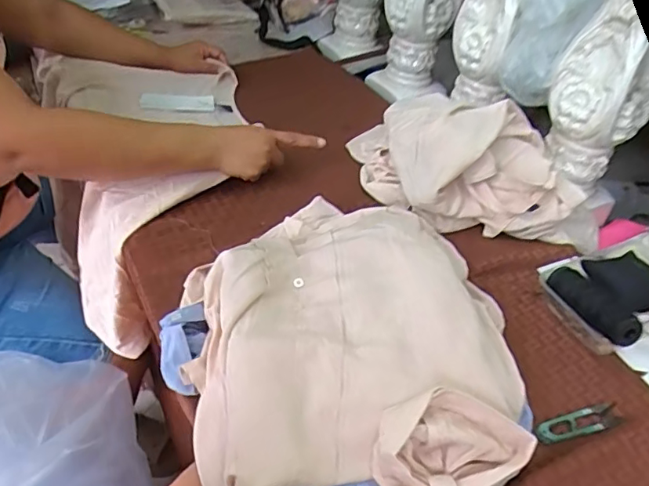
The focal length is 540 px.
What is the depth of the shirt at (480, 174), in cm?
76.3
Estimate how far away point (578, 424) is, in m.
0.533
